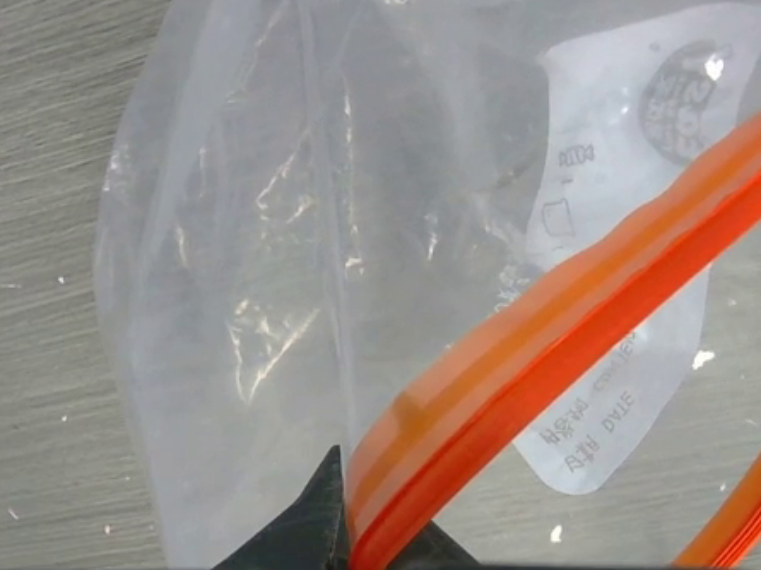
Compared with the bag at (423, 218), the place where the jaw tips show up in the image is lower.
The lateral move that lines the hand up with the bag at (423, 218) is 2.9 cm right.
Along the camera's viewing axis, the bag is 31.8 cm out.
